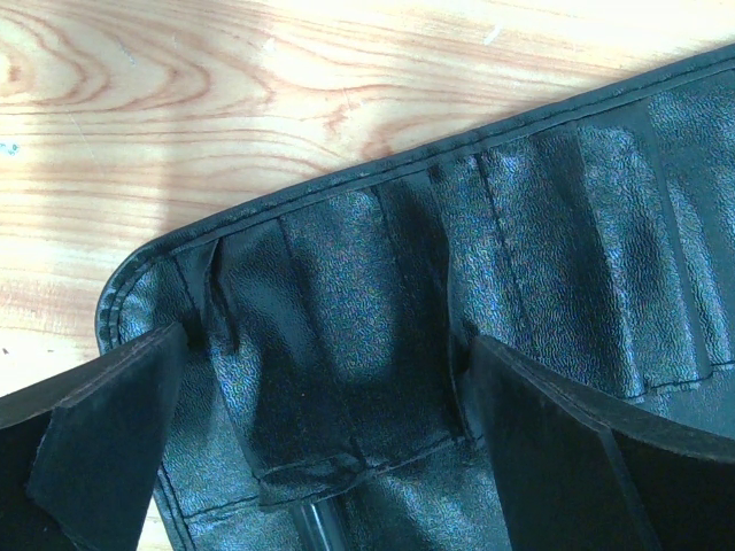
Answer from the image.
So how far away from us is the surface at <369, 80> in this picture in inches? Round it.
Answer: ~6 inches.
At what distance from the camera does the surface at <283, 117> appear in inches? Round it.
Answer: ~6 inches.
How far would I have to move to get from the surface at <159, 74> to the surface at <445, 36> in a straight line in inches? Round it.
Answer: ~3 inches.
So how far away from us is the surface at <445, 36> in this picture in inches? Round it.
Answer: ~6 inches.
